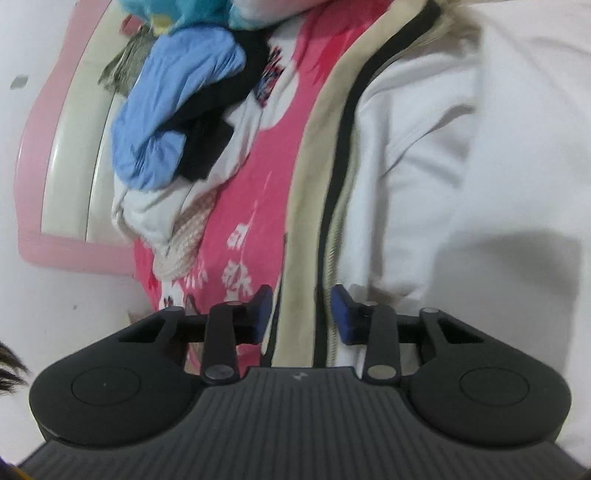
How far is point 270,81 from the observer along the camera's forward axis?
33.1 centimetres

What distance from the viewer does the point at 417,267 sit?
16.5cm

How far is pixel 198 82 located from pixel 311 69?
0.533 feet

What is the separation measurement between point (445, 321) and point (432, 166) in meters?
0.118

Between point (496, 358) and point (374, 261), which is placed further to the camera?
point (374, 261)

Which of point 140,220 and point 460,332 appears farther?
point 140,220

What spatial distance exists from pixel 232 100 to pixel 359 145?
0.242 meters

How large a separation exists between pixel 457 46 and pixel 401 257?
0.155 meters

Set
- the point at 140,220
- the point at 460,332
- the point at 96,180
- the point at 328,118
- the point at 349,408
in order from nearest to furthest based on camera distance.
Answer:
1. the point at 349,408
2. the point at 460,332
3. the point at 328,118
4. the point at 140,220
5. the point at 96,180

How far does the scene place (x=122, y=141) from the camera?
1.226ft

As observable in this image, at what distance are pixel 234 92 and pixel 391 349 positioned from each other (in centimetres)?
37.6

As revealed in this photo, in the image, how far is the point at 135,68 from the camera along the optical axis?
0.595 meters

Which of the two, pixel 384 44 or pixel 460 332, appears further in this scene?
pixel 384 44

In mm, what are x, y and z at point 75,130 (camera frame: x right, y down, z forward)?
(-755, -355, 648)

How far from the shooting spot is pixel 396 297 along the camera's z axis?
171 mm

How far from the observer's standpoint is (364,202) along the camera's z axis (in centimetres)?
17.6

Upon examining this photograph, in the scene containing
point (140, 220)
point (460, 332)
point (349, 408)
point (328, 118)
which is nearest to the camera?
point (349, 408)

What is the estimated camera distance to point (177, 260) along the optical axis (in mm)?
454

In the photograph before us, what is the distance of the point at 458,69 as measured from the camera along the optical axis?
0.460ft

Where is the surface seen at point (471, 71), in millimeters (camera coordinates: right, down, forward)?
(112, -109, 134)

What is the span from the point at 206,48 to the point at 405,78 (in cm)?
31.4

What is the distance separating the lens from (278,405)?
48 mm

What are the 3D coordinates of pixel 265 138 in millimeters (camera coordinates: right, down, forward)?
(-44, -120, 324)
